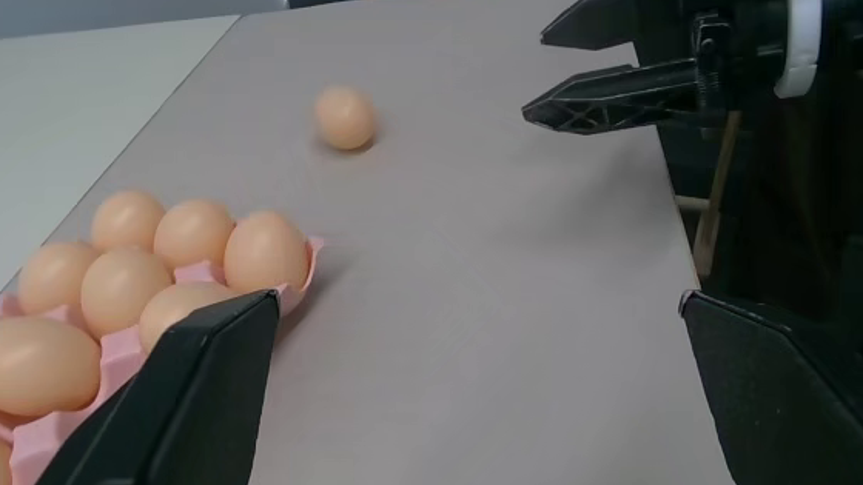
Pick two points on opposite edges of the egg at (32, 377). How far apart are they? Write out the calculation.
Actual size ~ 4.0 cm
Edges: (32, 317), (32, 416)
Size in pixels = 416 - 317 = 99 px
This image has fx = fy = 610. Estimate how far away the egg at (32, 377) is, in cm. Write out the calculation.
Depth = focal length * actual size / size in pixels = 610 * 4.0 / 99 = 24.6 cm
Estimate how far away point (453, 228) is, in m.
0.332
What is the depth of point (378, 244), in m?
0.331
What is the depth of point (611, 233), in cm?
30.9
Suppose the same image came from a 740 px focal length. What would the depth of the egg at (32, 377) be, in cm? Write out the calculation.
Depth = focal length * actual size / size in pixels = 740 * 4.0 / 99 = 29.9 cm
